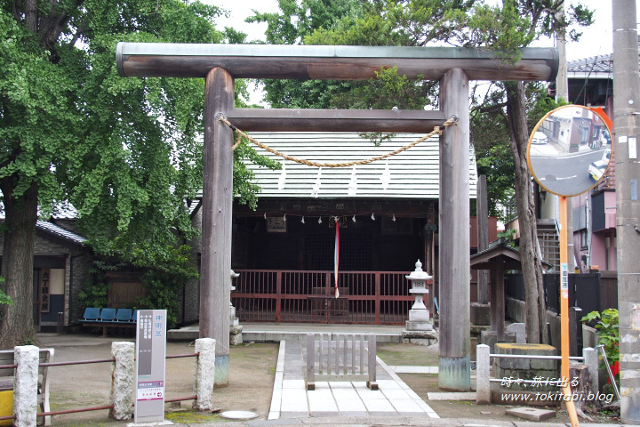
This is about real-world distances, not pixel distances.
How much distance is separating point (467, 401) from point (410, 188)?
395 inches

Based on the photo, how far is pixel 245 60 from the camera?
9.41m

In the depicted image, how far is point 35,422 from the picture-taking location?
6.68m

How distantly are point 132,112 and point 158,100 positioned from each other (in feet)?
2.47

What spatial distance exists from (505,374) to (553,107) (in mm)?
5823

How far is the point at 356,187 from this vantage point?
59.3 ft

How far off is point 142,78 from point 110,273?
28.0ft

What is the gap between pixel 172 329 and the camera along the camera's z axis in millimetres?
16469

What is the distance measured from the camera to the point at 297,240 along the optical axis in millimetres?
20703

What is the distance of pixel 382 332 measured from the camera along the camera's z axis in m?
16.0

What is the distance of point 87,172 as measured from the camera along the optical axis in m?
11.4

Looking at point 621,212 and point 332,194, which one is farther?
point 332,194

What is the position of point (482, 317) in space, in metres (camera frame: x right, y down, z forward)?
(5.14, 3.28, 18.02)

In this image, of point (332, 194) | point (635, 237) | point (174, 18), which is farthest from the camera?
point (332, 194)

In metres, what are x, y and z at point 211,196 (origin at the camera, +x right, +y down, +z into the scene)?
(-1.77, -0.28, 9.27)

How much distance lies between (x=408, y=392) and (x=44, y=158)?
804 centimetres

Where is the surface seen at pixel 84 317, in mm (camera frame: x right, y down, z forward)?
(-7164, 3155, 17328)

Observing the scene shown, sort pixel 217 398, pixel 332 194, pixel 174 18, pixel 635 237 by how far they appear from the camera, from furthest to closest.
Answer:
pixel 332 194 → pixel 174 18 → pixel 217 398 → pixel 635 237

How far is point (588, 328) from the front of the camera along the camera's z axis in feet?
31.0

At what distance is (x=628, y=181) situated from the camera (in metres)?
7.22

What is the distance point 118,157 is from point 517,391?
8240 mm

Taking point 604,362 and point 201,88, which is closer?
point 604,362

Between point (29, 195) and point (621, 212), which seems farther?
point (29, 195)
